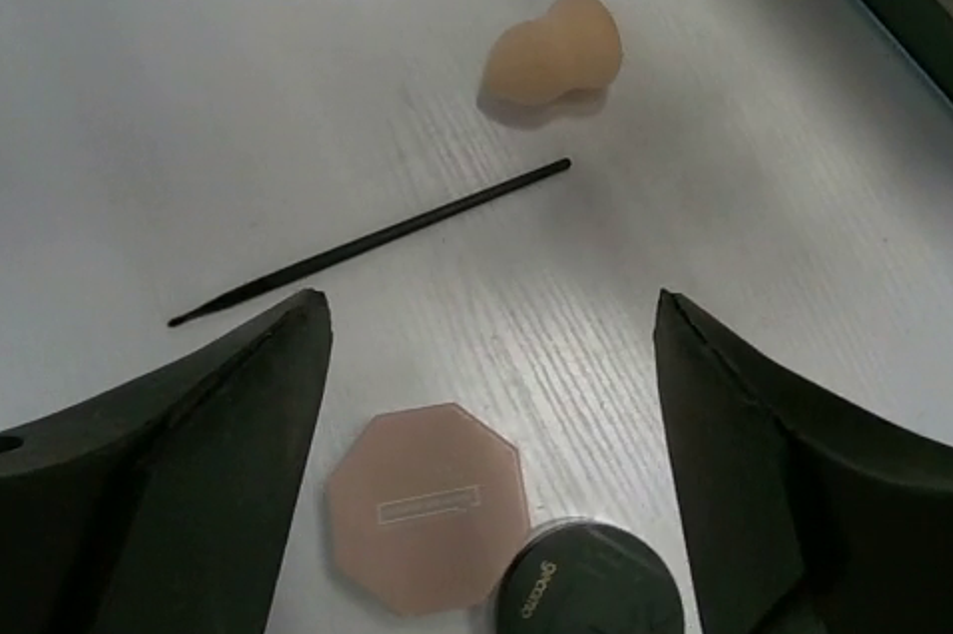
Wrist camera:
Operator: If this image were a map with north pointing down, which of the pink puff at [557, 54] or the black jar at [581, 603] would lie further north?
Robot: the black jar
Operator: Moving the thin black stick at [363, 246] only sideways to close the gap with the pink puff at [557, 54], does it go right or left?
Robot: right
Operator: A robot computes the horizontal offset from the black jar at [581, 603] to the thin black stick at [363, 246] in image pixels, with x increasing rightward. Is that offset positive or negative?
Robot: negative
